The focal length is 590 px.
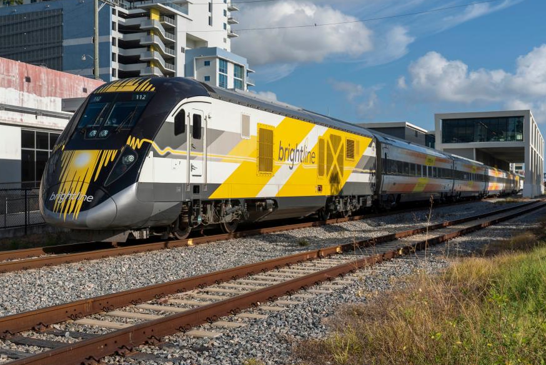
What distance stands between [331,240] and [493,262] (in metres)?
6.36

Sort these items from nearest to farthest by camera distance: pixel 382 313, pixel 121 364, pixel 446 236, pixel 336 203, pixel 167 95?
1. pixel 121 364
2. pixel 382 313
3. pixel 167 95
4. pixel 446 236
5. pixel 336 203

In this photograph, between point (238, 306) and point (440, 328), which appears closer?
point (440, 328)

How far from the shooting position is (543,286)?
698 cm

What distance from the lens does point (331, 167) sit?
63.0 feet

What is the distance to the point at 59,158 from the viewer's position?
38.4ft

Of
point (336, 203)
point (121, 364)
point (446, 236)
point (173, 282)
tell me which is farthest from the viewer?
point (336, 203)

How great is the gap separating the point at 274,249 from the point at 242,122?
316 centimetres

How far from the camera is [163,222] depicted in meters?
12.3

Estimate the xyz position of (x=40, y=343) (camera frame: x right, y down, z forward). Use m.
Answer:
(-2.25, 1.56, 5.71)

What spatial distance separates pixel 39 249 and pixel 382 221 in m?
14.3

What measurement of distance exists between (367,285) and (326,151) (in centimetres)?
1010

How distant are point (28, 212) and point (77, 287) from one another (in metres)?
12.4

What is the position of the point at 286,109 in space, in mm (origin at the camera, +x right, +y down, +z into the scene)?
(389, -2113, 17054)

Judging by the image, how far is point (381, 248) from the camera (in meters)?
13.7

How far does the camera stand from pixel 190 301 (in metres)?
7.80

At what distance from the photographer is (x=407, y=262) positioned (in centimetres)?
1143

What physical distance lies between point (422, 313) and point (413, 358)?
97 cm

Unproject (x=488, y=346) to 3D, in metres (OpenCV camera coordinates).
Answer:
(1.53, 1.16, 4.17)

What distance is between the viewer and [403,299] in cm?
672

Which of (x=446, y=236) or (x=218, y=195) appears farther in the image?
(x=446, y=236)

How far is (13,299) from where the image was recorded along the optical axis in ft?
25.7
